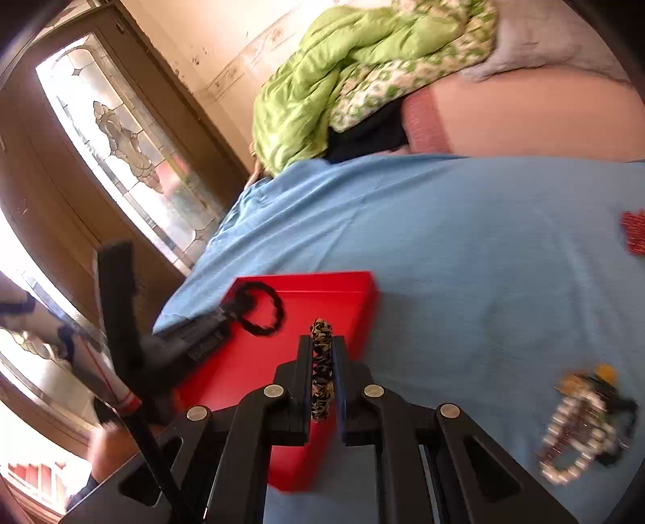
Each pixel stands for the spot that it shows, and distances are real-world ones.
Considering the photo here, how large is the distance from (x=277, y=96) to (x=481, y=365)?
2.553 feet

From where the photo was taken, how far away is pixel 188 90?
2.692 feet

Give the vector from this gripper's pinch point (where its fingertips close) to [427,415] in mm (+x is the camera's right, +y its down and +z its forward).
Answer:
(35, 9, -62)

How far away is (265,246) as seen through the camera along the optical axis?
0.482m

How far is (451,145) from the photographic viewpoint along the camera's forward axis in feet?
1.410

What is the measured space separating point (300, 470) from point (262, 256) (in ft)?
1.244

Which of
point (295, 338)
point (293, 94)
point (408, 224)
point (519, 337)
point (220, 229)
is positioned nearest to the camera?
point (519, 337)

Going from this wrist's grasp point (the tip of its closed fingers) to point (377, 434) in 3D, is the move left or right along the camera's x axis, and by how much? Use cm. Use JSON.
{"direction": "right", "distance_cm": 1.8}

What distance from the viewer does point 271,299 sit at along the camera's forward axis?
36.4 centimetres

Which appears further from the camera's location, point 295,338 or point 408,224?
point 408,224

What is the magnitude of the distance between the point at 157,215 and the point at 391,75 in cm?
97.3

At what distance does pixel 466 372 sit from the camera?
17.5 centimetres

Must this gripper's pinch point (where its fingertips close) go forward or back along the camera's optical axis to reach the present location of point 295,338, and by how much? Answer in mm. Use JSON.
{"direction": "forward", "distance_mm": 163}

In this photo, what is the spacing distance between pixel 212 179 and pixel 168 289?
1.784 ft

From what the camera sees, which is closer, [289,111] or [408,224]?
[408,224]

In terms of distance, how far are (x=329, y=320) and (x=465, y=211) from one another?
247 mm

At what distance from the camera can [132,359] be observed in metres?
0.112

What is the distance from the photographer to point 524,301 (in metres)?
0.181

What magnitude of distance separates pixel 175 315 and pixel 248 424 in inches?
20.25

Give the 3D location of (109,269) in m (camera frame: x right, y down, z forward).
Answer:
(-0.125, -0.005, 0.109)

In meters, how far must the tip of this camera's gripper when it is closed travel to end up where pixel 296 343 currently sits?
0.166

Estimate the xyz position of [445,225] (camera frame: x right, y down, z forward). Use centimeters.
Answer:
(17.7, -7.3, 30.6)

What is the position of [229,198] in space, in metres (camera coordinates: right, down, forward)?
(-0.430, -0.387, 1.110)

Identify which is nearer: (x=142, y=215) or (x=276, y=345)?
(x=276, y=345)

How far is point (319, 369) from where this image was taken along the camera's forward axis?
0.115 m

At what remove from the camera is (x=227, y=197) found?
110.2 cm

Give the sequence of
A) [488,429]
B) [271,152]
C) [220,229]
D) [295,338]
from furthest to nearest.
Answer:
[220,229]
[271,152]
[295,338]
[488,429]
